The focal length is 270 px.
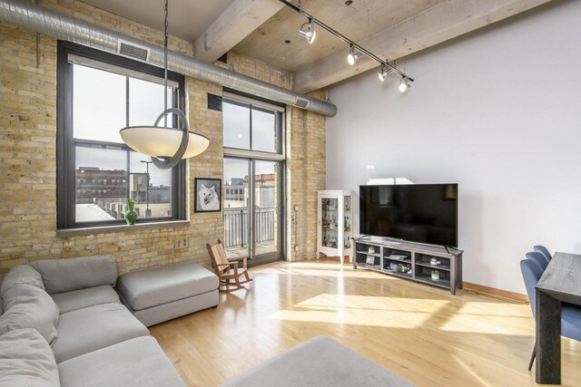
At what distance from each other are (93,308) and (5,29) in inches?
124

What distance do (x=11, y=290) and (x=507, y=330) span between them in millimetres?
4721

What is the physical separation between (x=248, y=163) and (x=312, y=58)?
2.33 m

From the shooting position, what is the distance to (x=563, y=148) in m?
3.38

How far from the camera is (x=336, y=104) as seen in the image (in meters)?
6.07

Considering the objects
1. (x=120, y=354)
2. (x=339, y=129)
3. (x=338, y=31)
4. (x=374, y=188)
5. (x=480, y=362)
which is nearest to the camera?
(x=120, y=354)

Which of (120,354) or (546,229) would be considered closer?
(120,354)

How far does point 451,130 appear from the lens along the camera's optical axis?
4.33 meters

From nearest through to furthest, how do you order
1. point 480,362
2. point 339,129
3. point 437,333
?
point 480,362 → point 437,333 → point 339,129

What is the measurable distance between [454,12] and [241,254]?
16.5 ft

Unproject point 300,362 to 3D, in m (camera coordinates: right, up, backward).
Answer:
(0.06, -1.01, -1.62)

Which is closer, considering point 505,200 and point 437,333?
point 437,333

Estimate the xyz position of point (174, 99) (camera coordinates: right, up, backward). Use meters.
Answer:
(-1.84, 1.50, -4.33)

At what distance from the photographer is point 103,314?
246 cm

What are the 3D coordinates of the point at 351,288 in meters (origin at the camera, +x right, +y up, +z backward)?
(0.94, -1.47, -4.20)

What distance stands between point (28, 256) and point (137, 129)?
8.72 feet

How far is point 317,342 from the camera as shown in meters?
1.84

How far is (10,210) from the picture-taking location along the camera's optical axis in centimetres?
298

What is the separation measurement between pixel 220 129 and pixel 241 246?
2.35 m

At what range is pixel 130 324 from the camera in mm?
2312

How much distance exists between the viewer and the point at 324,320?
3184mm

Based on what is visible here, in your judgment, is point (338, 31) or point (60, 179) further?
point (338, 31)

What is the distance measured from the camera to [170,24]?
12.7 feet
